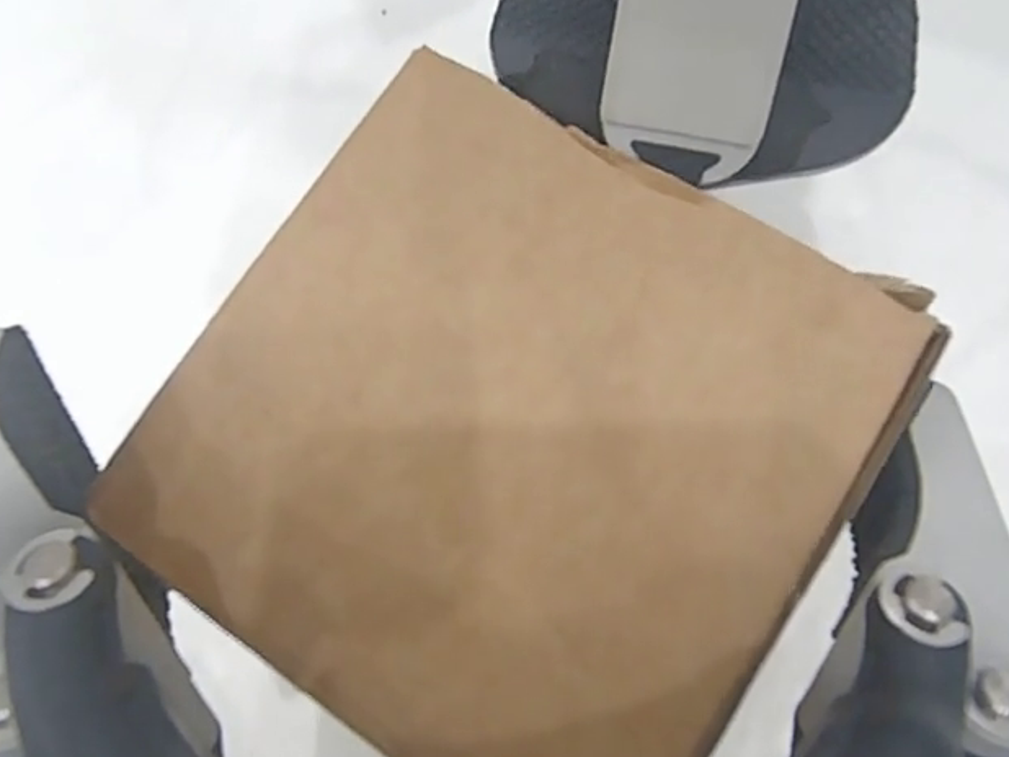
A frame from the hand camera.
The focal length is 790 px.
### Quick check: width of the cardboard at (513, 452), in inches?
3.1in

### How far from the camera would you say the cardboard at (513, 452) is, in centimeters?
9.3cm

